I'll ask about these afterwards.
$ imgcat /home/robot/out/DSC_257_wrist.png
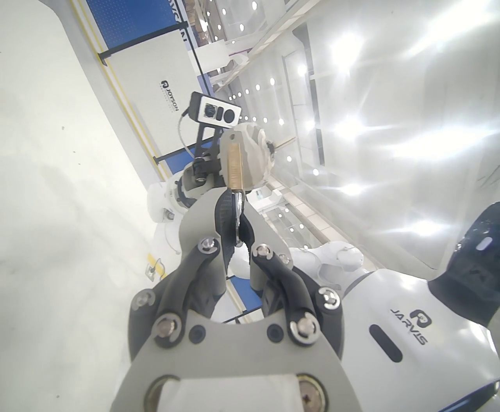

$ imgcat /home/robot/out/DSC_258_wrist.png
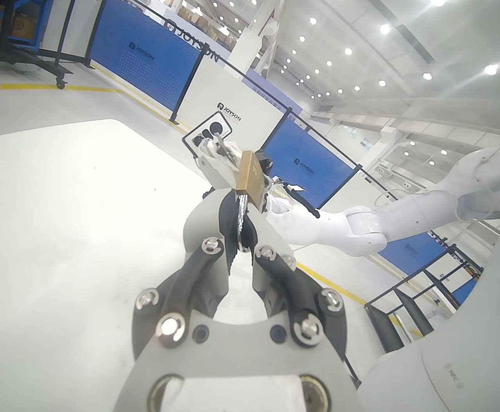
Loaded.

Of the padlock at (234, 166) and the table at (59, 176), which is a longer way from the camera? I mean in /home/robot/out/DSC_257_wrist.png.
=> table
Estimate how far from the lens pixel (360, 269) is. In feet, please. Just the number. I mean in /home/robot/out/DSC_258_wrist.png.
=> 9.6
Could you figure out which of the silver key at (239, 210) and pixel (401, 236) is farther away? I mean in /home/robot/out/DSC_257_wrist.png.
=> pixel (401, 236)
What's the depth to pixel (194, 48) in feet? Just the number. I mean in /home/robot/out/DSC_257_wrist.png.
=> 7.6
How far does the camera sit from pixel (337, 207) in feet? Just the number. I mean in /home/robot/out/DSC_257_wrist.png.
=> 18.6
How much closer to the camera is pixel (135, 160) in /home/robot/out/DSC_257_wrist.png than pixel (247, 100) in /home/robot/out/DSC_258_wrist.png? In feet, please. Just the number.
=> 1.3
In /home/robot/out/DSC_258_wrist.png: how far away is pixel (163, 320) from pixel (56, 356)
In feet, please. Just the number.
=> 0.8
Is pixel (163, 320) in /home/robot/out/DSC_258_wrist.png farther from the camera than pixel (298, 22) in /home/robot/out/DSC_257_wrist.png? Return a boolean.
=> False
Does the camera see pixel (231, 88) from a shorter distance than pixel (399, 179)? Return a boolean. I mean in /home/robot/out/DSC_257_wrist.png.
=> False
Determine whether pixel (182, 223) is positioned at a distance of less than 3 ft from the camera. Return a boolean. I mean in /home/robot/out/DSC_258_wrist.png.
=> True
